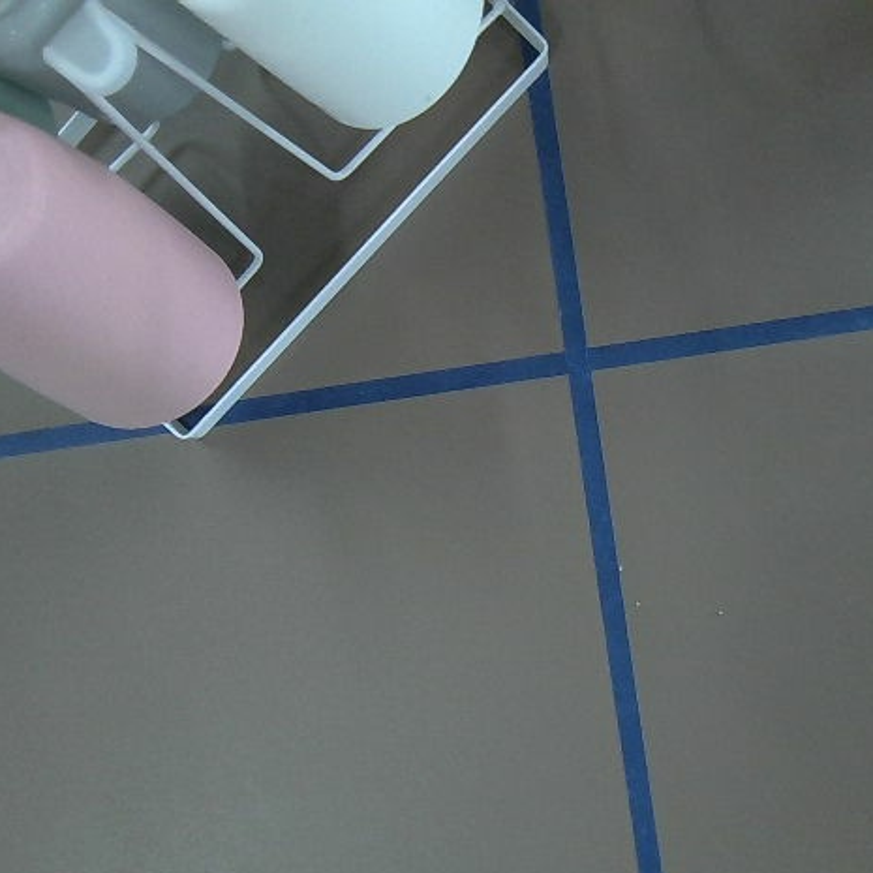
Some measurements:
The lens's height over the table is 38 cm.
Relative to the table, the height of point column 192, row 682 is 0 cm.
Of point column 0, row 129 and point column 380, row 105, point column 0, row 129 is higher.
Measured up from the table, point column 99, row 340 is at 12 cm.
